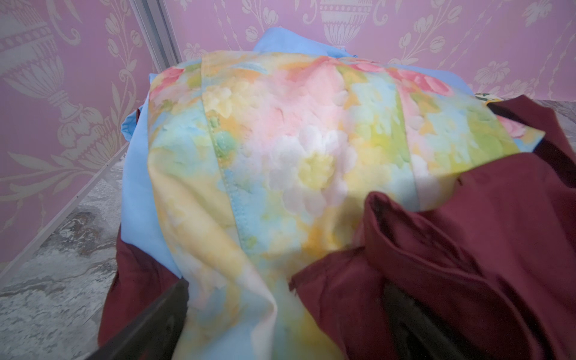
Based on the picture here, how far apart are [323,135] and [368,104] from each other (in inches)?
1.16

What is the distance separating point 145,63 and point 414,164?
448mm

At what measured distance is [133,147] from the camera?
0.477 ft

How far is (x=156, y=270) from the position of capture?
0.142 metres

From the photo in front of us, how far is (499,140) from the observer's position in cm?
10.9

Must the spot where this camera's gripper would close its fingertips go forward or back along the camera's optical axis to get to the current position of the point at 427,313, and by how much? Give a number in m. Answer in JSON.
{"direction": "back", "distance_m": 0.023}

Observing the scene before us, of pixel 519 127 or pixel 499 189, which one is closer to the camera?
pixel 499 189

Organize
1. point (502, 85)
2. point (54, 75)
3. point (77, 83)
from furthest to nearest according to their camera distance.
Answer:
1. point (502, 85)
2. point (77, 83)
3. point (54, 75)

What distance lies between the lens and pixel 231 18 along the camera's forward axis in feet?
1.162

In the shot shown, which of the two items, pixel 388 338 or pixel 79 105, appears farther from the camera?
pixel 79 105

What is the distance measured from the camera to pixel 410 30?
336 millimetres

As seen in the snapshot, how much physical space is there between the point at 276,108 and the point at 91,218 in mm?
206

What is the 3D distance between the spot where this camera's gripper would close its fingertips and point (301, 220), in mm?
33

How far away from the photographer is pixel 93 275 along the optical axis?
0.514 feet

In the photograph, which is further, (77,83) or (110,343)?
(77,83)

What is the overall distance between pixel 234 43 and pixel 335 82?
1.136ft

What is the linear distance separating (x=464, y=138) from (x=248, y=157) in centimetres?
11.7

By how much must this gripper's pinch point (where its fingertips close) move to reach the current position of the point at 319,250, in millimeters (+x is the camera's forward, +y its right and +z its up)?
(-3, 16, 20)

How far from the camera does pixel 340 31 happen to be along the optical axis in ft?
1.143

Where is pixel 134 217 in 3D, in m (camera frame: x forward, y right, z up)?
(0.134, -0.101, -0.025)

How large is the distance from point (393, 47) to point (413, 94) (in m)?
0.310

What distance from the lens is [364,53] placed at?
36.7 centimetres

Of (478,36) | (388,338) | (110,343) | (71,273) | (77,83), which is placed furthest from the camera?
(478,36)

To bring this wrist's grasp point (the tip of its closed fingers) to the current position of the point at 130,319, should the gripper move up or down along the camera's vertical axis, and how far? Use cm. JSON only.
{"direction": "down", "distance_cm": 2.8}

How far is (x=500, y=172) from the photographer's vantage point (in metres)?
0.097

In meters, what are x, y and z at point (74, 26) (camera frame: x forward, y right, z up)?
(0.247, -0.259, 0.172)

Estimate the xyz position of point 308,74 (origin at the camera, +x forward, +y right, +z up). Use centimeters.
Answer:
(12.2, 1.4, 5.8)
